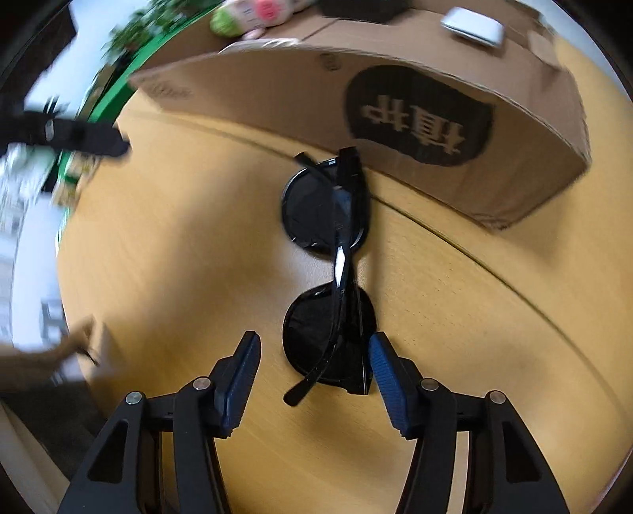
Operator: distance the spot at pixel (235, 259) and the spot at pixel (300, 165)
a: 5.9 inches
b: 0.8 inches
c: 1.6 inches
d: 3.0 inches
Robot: d
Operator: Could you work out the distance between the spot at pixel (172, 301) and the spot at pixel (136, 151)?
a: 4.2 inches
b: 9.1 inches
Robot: b
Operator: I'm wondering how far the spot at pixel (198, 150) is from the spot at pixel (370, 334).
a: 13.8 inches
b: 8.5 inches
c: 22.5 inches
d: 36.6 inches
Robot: b
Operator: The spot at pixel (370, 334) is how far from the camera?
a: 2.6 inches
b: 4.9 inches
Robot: b
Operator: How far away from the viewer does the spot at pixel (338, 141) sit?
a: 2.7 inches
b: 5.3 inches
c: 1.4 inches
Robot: b
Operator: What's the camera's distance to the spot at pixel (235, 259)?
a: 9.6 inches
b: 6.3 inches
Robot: b
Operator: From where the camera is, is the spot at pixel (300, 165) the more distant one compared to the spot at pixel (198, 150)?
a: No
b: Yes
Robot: a
